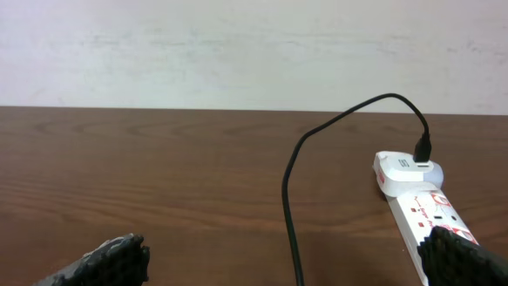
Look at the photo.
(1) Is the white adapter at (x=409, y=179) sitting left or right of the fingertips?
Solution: right
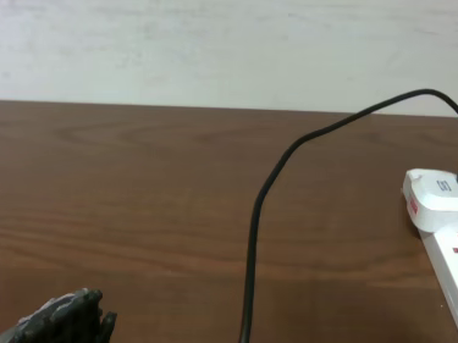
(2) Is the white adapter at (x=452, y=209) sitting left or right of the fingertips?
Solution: right
